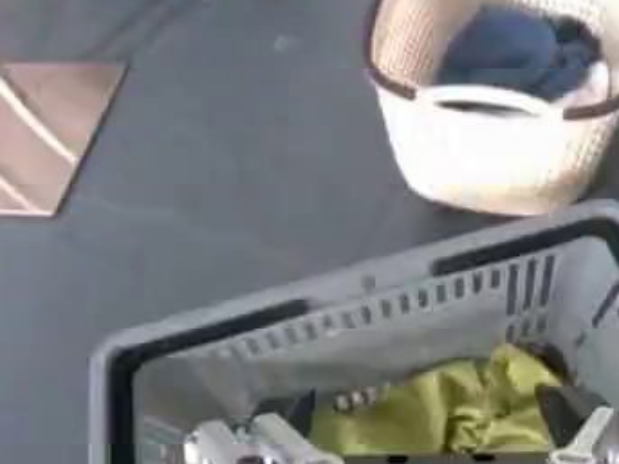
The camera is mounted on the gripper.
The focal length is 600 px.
Who's farther from the camera here, pixel <240, 237> or pixel <486, 139>?
pixel <240, 237>
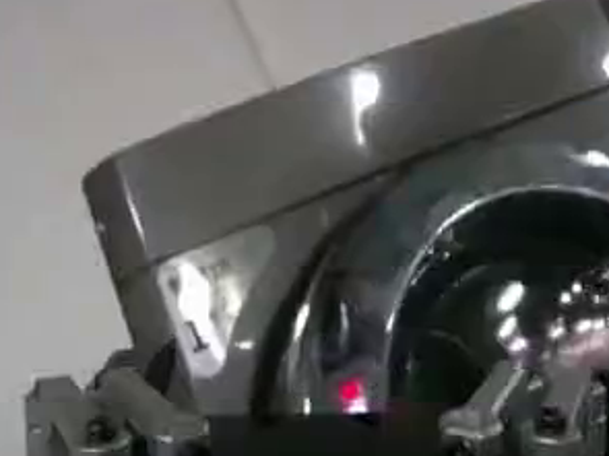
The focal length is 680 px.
Who's farther from the camera here, pixel <364, 213> or pixel <122, 69>?
pixel <122, 69>
